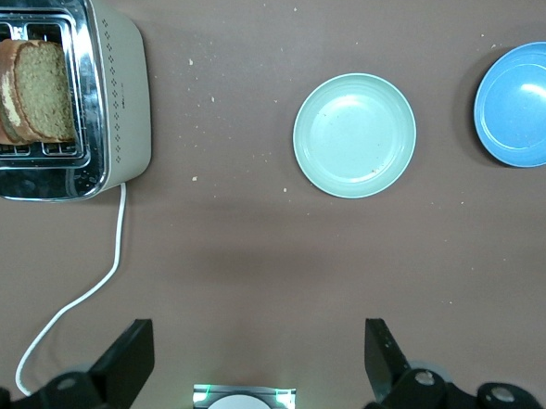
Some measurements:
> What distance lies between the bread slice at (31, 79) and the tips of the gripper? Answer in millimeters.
about 366 millimeters
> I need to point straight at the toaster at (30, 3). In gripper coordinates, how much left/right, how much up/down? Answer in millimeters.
254 millimeters to the left; 238 millimeters up
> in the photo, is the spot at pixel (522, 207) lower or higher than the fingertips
higher
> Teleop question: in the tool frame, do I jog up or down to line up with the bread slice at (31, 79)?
up
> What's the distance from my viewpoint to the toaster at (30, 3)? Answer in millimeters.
about 372 millimeters
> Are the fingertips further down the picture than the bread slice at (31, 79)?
yes
